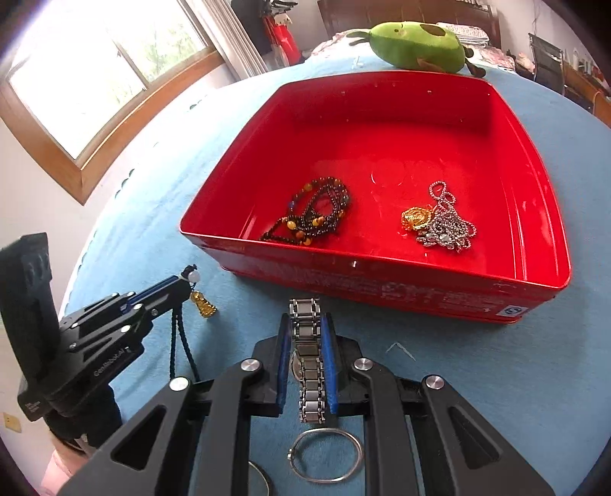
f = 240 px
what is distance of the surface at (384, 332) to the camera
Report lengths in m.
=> Depth: 0.142 m.
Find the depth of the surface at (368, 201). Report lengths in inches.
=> Depth: 7.5 in.
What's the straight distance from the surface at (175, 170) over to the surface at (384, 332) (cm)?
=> Roughly 41.9 cm.
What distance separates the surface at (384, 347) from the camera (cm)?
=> The camera is 13.7 cm from the surface at (384, 347).
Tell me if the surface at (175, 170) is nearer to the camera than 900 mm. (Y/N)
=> Y
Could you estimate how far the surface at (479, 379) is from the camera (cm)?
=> About 10.4 cm from the camera.
